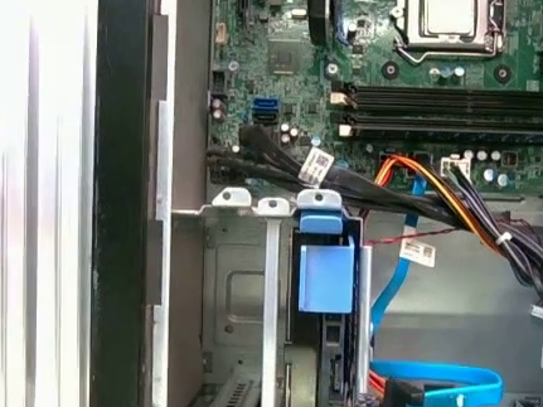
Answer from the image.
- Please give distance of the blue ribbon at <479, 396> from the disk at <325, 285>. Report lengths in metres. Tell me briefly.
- The 3D distance between the blue ribbon at <479, 396> and the disk at <325, 285> comes to 0.069 metres.
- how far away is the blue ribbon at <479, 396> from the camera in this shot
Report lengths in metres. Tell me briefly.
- The blue ribbon at <479, 396> appears at a camera distance of 0.169 metres.
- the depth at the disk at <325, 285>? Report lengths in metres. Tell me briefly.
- Seen from the camera, the disk at <325, 285> lies at a depth of 0.193 metres.
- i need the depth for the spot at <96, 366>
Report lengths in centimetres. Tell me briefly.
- The distance from the camera to the spot at <96, 366> is 18.3 centimetres.
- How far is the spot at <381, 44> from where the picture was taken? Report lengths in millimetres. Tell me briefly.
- The spot at <381, 44> lies at roughly 333 millimetres from the camera.
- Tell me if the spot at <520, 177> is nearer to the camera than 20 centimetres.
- No.
